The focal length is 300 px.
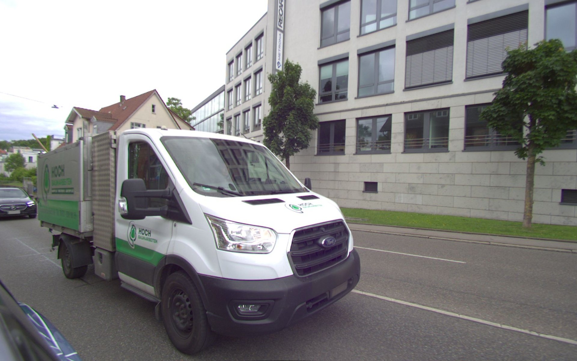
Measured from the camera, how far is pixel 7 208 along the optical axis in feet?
46.7

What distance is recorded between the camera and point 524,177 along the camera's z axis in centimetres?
1204

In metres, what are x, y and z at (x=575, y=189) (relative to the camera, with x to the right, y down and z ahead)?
(10.74, 0.35, 11.06)

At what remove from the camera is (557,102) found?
9112 mm

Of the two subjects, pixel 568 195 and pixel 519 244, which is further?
pixel 568 195

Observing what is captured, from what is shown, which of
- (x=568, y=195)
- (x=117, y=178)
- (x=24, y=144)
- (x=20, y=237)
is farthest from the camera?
(x=568, y=195)

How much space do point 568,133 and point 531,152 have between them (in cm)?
106

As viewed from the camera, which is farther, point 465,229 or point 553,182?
point 553,182

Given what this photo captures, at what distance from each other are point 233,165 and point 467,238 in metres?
7.83

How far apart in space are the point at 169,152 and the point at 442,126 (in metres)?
16.4

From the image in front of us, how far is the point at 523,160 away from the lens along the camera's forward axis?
474 inches

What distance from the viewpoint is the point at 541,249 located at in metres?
7.37

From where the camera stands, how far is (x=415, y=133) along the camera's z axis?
67.8ft

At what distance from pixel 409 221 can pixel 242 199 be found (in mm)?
10278

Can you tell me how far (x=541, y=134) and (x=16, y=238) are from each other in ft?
55.0

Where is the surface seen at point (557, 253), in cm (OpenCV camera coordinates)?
(648, 170, 709)

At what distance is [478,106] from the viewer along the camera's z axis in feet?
43.5

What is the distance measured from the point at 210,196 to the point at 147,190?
694 millimetres

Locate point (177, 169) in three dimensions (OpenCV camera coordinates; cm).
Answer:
(-174, -16, 491)

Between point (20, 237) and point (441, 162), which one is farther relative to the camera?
point (441, 162)

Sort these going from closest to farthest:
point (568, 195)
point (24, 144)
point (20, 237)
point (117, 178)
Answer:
point (117, 178), point (24, 144), point (20, 237), point (568, 195)

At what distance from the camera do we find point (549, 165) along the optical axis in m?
11.5

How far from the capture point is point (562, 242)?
8.23 metres
